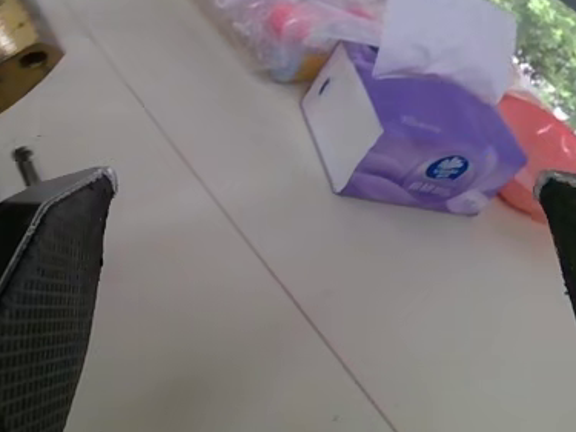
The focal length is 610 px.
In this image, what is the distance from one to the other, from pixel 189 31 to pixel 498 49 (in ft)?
0.779

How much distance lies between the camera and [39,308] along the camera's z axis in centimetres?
6.9

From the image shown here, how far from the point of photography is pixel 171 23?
467mm

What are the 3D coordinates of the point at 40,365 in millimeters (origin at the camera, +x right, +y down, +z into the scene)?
(-29, 17, 69)

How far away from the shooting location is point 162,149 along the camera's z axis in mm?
367

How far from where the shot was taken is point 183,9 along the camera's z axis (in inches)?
19.08

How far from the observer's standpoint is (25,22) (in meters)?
0.101

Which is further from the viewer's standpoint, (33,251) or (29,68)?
(29,68)

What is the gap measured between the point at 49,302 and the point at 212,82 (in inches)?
15.25

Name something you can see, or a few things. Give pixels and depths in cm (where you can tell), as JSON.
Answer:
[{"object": "worktop", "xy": [252, 378]}, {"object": "purple tissue box", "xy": [420, 137], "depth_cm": 40.1}]

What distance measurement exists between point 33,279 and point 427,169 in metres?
0.381

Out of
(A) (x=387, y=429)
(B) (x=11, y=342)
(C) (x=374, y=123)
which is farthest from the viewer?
(C) (x=374, y=123)

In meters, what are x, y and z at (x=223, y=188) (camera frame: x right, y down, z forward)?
(-0.040, -0.017, 0.369)

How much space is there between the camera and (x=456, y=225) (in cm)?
46.9

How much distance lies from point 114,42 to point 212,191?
0.147 metres

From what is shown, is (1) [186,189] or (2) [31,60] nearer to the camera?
(2) [31,60]

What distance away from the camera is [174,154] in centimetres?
36.8

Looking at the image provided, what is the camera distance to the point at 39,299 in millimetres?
69
